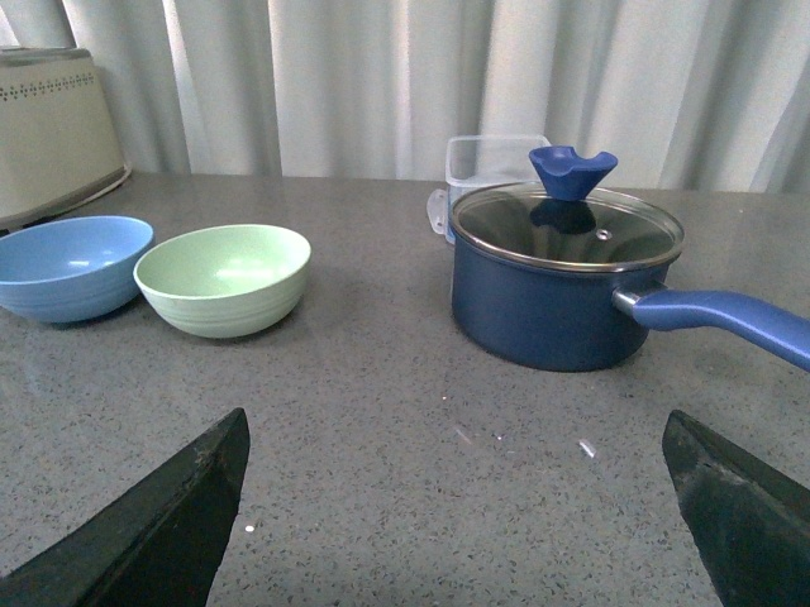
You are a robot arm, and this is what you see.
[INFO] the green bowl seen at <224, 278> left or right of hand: left
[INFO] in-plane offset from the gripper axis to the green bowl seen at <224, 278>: left: 17.3 cm, down: 13.5 cm
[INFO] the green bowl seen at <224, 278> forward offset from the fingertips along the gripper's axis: 33.3 cm
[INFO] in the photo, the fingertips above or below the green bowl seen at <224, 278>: below
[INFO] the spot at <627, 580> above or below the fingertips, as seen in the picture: below
